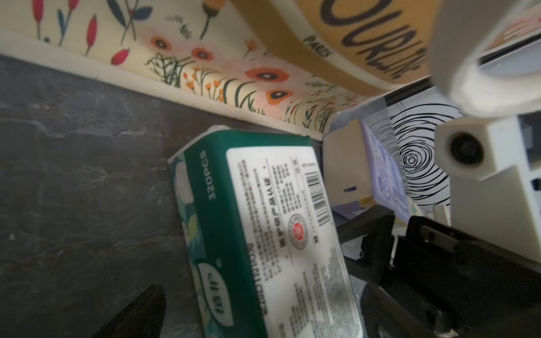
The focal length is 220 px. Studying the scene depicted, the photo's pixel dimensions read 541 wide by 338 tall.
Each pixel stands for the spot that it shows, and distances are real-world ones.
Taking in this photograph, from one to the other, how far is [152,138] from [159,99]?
2.8 centimetres

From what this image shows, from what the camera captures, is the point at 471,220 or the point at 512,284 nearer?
the point at 512,284

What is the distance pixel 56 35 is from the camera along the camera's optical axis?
10.4 centimetres

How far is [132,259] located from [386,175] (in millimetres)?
262

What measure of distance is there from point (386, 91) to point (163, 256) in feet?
0.77

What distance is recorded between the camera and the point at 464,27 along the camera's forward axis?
0.05 metres

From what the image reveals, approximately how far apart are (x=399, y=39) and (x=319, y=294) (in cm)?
13.1

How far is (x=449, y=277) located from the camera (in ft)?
0.50

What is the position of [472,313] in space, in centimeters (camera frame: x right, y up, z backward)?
(12.7, -8.5, -13.8)

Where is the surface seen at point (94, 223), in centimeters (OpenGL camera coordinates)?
(-8.4, -2.5, -10.0)

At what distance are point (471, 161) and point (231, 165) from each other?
0.14 m

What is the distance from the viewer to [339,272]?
13.8 cm

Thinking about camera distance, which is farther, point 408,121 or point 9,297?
point 408,121

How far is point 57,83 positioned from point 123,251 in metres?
0.08

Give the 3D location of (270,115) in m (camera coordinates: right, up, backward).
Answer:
(0.000, 0.052, -0.224)

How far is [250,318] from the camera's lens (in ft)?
0.32

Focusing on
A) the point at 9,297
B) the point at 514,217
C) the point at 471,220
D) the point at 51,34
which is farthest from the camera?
the point at 471,220

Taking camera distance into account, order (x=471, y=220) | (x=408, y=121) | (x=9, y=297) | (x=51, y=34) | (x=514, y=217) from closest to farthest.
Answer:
(x=9, y=297) < (x=51, y=34) < (x=514, y=217) < (x=471, y=220) < (x=408, y=121)

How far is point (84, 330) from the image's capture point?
89 millimetres

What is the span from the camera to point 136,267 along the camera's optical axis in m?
0.11

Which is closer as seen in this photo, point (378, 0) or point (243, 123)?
point (378, 0)

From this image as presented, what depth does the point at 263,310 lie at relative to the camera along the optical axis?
0.10 meters

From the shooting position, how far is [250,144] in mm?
110
